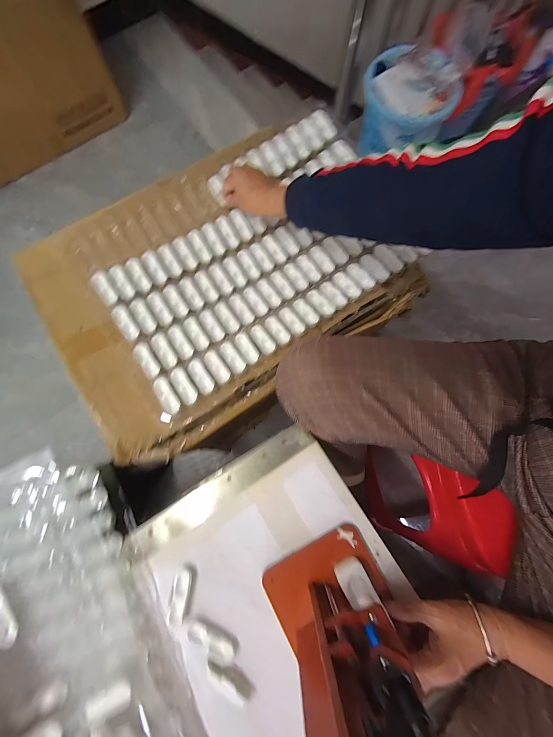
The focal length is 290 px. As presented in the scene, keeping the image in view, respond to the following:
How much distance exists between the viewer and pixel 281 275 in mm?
571

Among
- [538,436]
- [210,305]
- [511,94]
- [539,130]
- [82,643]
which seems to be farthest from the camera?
[511,94]

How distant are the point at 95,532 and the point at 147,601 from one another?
0.115m

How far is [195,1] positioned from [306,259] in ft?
6.201

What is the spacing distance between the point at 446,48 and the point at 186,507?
4.829 feet

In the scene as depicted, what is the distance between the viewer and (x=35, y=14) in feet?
2.899

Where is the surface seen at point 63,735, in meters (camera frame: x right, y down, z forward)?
(-0.233, 0.403, 0.324)

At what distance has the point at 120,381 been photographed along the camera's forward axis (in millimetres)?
485

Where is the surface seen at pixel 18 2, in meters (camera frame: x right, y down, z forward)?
(-0.751, -1.069, 0.850)

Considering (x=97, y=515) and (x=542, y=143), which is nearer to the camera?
(x=542, y=143)

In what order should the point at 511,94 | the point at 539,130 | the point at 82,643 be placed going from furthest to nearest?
the point at 511,94, the point at 82,643, the point at 539,130

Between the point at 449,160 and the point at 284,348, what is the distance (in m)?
0.326

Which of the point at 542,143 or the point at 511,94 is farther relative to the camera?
the point at 511,94

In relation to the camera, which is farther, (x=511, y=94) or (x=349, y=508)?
(x=511, y=94)

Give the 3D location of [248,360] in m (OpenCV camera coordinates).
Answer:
(-0.047, -0.014, 0.504)

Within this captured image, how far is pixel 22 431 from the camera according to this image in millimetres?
976

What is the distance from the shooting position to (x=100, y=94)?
110.0cm

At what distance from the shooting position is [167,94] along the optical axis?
45.82 inches

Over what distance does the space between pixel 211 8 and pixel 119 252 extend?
1.837 metres

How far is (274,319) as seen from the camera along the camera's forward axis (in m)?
0.536

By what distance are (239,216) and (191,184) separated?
116 millimetres

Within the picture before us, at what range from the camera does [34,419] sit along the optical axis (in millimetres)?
985

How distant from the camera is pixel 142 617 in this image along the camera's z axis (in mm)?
367
